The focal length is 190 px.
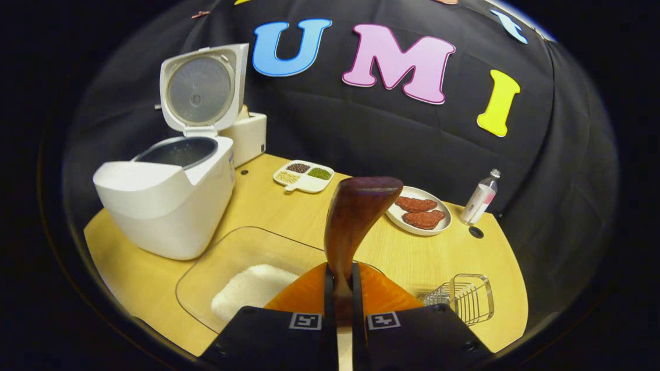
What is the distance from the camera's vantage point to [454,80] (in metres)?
0.429

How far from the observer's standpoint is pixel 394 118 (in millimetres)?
571

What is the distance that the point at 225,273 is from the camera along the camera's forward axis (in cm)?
23.3

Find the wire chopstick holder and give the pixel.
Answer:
(462,298)

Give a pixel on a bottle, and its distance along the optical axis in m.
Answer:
(480,197), 0.385 m

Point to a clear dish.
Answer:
(224, 264)

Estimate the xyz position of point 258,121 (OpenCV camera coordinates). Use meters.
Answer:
(-0.239, -0.234, 0.549)

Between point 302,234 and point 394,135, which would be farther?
point 394,135

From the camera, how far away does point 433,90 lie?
0.476 meters

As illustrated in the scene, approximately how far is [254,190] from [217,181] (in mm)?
172

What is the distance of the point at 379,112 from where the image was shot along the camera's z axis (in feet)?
1.888

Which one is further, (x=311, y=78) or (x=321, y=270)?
(x=311, y=78)

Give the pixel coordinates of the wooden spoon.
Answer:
[354, 218]

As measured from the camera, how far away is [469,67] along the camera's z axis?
37.7 cm

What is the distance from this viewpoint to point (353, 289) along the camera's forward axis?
9.6 centimetres

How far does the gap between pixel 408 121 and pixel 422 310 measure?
63.5 centimetres

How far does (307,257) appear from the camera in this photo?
0.995 ft

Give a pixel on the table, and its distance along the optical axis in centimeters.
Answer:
(270,206), 41.5 centimeters

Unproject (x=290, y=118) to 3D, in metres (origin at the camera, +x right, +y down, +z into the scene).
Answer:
(-0.154, -0.289, 0.668)

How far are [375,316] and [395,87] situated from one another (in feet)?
2.154

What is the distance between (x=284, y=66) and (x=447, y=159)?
0.731 metres

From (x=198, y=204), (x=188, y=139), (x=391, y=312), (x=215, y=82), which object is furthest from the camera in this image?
(x=188, y=139)

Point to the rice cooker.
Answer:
(166, 195)
